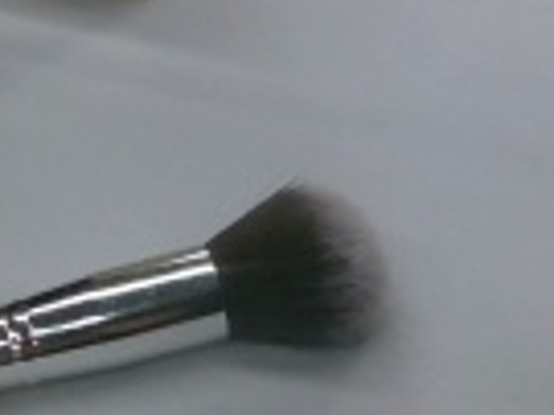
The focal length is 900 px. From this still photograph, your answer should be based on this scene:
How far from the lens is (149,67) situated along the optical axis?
28.1cm

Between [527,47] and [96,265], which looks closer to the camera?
[96,265]

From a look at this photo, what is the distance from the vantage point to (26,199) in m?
0.236

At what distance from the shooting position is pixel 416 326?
8.07 inches

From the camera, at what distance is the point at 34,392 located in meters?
0.192

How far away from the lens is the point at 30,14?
12.09 inches

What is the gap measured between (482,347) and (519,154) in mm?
68

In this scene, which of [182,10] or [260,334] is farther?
[182,10]

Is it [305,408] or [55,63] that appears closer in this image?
[305,408]

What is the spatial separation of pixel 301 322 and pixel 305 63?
11.0 centimetres

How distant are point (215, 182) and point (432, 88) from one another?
76 millimetres

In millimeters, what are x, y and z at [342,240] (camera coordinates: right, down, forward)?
(14, 7, 200)

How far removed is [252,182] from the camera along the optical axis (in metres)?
0.240

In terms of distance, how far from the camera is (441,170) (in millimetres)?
243

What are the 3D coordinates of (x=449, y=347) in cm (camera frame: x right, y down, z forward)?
(3.6, 2.9, 20.1)

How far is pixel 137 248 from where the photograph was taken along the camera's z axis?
22.2 cm

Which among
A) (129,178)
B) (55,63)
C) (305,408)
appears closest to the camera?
(305,408)

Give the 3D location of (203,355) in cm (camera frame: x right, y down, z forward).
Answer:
(-1.7, 3.2, 19.9)

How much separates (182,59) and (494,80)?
97 mm

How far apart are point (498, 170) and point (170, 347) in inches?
4.05

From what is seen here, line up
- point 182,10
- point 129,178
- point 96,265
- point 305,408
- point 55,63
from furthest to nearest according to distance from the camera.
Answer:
1. point 182,10
2. point 55,63
3. point 129,178
4. point 96,265
5. point 305,408

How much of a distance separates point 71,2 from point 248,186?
12.1 centimetres

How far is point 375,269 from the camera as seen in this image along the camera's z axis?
8.56 inches
